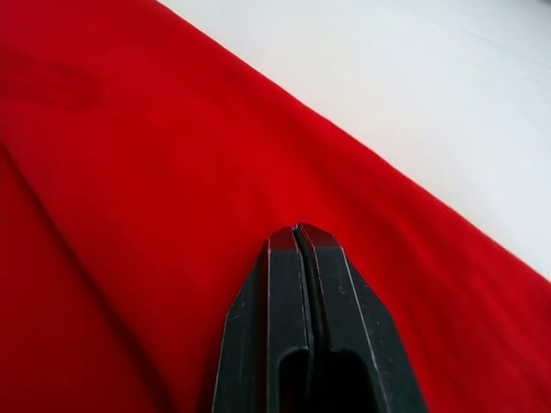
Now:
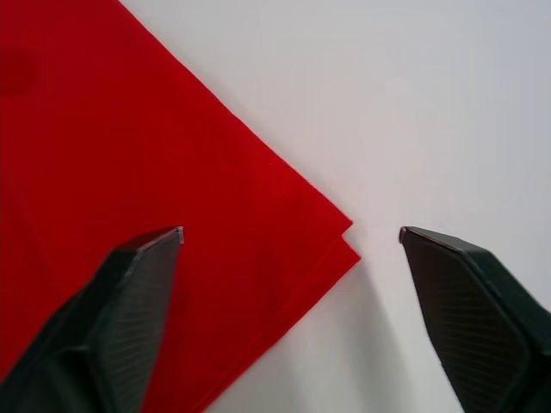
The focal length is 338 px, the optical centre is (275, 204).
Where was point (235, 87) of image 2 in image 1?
[354, 135]
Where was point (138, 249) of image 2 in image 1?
on the gripper
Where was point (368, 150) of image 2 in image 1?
[536, 222]
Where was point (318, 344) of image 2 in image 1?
out of view
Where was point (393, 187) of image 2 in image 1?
out of view
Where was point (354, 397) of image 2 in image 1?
out of view
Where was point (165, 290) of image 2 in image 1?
on the gripper
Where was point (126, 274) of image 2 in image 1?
on the gripper
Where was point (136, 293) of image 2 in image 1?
on the gripper
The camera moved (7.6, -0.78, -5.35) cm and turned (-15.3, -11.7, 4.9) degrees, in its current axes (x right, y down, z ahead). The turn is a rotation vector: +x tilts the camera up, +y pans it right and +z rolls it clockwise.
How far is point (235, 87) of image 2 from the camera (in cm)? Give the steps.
Same point in image 1: (354, 135)
Lens distortion: small
Without the rotation = (354, 135) rotated by (15.3, 11.7, -4.9) degrees = (433, 12)
Disparity in x = 433 − 235 = 198 px
Pixels from centre = 433 − 275 = 158 px
Depth = (focal length × move right − pixels from centre × move ahead) / disparity = (338 × 7.6 − 158 × (-5.35)) / 198 = (2568.8 − (-845.3)) / 198 = 3414.1 / 198 = 17.2 cm
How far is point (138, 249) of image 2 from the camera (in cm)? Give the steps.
Same point in image 1: it moves with the camera, so can't triangulate
Depth by eye ≈ 7.2 cm
